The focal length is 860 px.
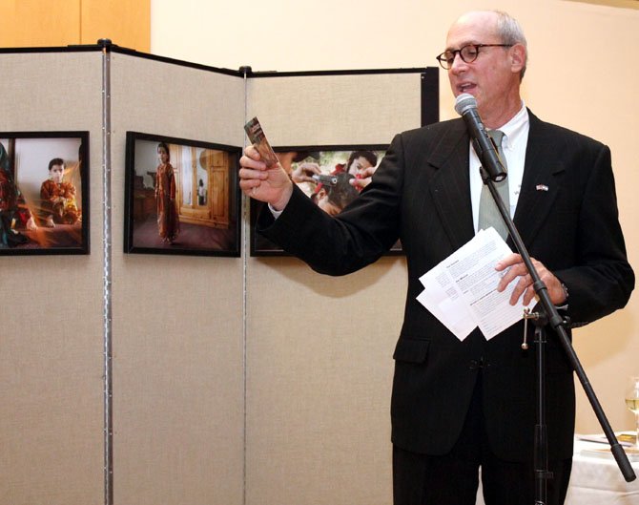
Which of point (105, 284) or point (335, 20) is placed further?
point (335, 20)

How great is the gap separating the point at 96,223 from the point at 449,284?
1.74 m

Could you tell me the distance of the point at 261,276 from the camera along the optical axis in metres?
3.69

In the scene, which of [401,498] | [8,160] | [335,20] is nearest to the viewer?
[401,498]

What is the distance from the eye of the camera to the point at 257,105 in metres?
3.71

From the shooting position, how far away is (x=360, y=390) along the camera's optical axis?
368 centimetres

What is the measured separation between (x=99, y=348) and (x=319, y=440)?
1.02 m

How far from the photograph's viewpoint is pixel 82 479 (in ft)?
10.8

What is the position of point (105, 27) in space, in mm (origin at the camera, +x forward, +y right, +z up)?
(4523, -1128, 1186)

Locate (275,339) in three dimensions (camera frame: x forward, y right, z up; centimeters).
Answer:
(368, -19, -37)

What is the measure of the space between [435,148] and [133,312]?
161 centimetres

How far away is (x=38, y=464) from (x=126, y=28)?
2371 mm

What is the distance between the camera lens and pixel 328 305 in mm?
3682

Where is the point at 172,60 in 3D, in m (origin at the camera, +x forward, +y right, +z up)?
(3.46, -0.59, 0.77)

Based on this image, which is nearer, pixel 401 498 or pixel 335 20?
pixel 401 498

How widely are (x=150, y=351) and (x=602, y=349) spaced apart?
317 centimetres

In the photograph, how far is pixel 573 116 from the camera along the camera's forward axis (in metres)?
5.39

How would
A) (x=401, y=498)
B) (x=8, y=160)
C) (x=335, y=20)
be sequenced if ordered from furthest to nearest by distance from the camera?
(x=335, y=20)
(x=8, y=160)
(x=401, y=498)

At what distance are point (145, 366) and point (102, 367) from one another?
0.17 metres

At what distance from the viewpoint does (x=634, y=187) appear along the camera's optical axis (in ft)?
17.9

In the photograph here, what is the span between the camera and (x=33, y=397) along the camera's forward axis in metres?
3.29

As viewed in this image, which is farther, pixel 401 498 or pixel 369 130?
pixel 369 130

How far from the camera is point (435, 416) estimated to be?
1.99 metres
